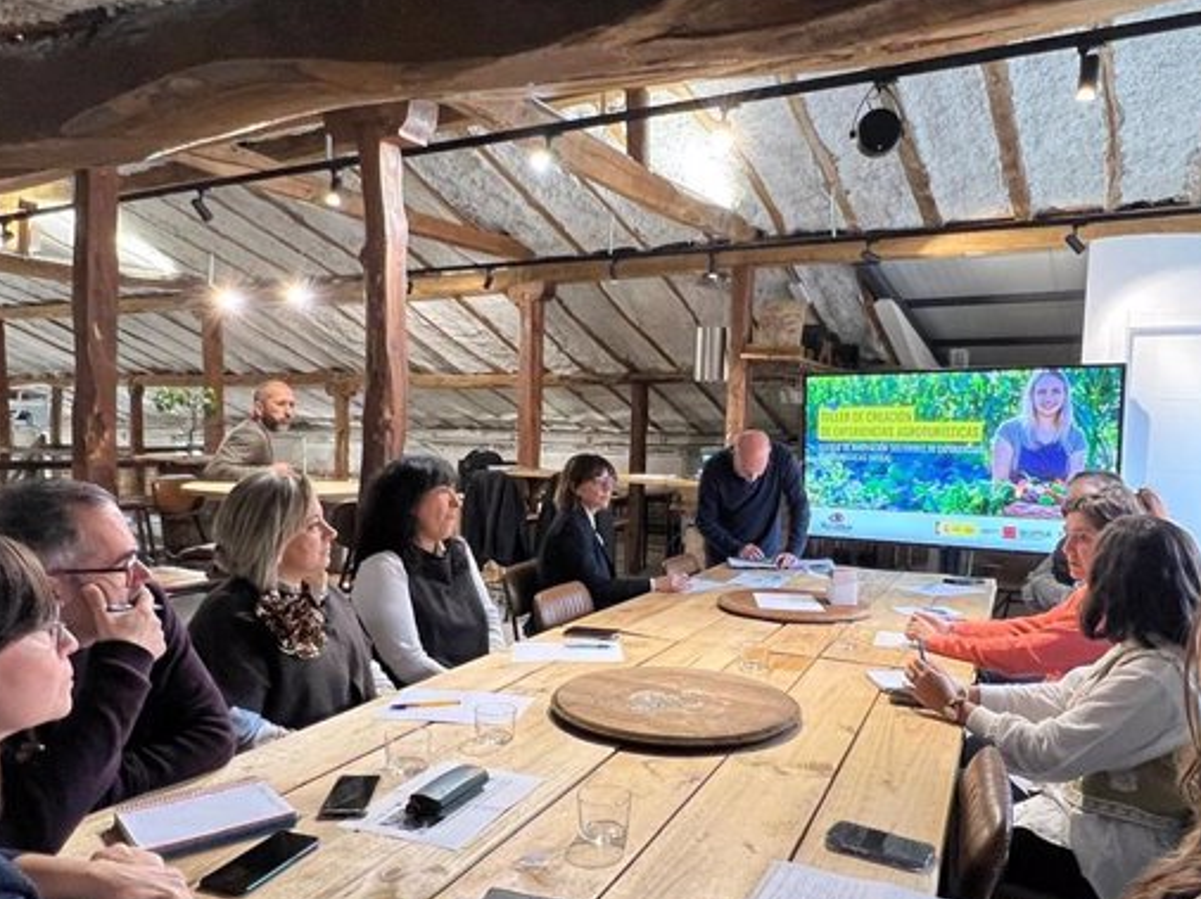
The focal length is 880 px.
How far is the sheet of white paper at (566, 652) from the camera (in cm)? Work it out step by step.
Edge pixels: (510, 651), (623, 651)
Physical size across the view ~ 31.3 cm
Apparent size = 623 - 510 = 113 px
Depth = focal length * physical size / apparent size = 880 * 31.3 / 113 = 243.8 cm
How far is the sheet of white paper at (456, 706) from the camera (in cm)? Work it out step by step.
Edge pixels: (388, 703), (523, 711)
Physical size across the view ~ 29.2 cm
Apparent size = sqrt((523 - 388)**2 + (711 - 703)**2) = 135 px
Depth = focal length * physical size / apparent size = 880 * 29.2 / 135 = 190.3 cm
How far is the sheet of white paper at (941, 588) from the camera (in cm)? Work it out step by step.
Edge pixels: (906, 588), (986, 588)
Physical size across the view ~ 33.2 cm
Apparent size = 986 - 906 = 80 px
Depth = focal length * physical size / apparent size = 880 * 33.2 / 80 = 365.2 cm
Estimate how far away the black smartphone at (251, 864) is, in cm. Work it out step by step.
Edge pixels: (210, 894), (307, 834)
Physical size across the view ~ 15.5 cm
Apparent size = sqrt((307 - 210)**2 + (894 - 834)**2) = 114 px
Depth = focal length * physical size / apparent size = 880 * 15.5 / 114 = 119.6 cm
